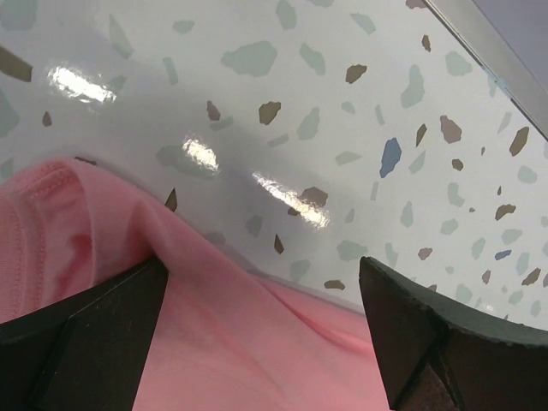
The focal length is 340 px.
Need the left-right offset of the darker salmon-pink cloth t-shirt at (242, 342) wrt the fingertips. Measure in centimeters. left by 1.1
